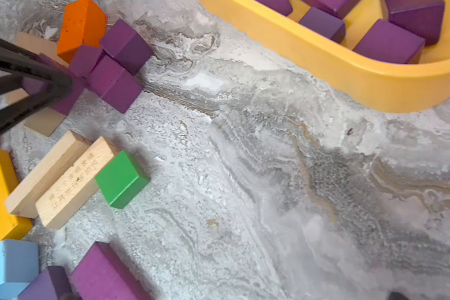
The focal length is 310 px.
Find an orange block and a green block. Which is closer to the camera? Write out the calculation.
Orange block: pixel (83, 29), depth: about 29.3 cm
Green block: pixel (122, 177), depth: about 23.2 cm
Compare the depths: 23.2 < 29.3
Closer to the camera: green block
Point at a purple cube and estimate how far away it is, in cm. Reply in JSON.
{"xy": [411, 0], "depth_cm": 19.3}
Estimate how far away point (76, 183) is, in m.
0.25
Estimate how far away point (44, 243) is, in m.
0.26
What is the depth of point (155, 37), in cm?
29.8
